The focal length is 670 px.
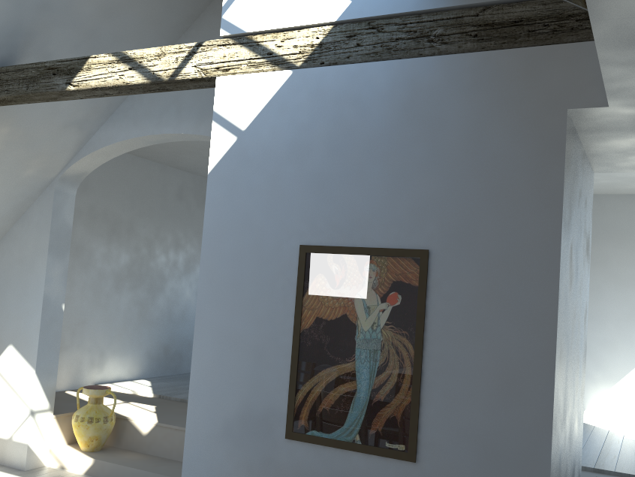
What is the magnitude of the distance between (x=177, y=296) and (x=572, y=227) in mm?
7121

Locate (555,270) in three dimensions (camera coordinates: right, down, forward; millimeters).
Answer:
(1099, 149, 3044)

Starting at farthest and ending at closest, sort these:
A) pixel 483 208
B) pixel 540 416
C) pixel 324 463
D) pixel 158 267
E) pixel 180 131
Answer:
pixel 158 267 → pixel 180 131 → pixel 324 463 → pixel 483 208 → pixel 540 416

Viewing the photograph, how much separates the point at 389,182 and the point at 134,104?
3.41 meters

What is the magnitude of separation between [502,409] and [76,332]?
619cm

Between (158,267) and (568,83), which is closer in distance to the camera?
(568,83)

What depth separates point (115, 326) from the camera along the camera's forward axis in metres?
8.56

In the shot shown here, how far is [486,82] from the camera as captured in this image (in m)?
3.29

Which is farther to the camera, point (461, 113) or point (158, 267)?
point (158, 267)

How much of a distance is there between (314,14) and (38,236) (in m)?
3.95

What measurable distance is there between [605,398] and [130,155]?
7.01 m

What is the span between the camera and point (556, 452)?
3.13 m

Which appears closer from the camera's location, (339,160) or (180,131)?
(339,160)

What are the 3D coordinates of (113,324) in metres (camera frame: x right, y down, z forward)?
(-2.60, 1.09, 8.54)

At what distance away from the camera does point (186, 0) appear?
5601mm

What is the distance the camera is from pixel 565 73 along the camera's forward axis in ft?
10.2

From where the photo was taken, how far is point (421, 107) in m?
3.43

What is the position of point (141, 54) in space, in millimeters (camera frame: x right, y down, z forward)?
(-1147, -1199, 4376)

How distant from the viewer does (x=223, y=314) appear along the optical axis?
385 centimetres

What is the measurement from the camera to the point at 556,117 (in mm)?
3117

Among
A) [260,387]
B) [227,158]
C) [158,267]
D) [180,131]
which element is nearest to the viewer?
[260,387]

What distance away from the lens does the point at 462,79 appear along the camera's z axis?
335 centimetres

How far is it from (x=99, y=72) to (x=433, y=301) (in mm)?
2789
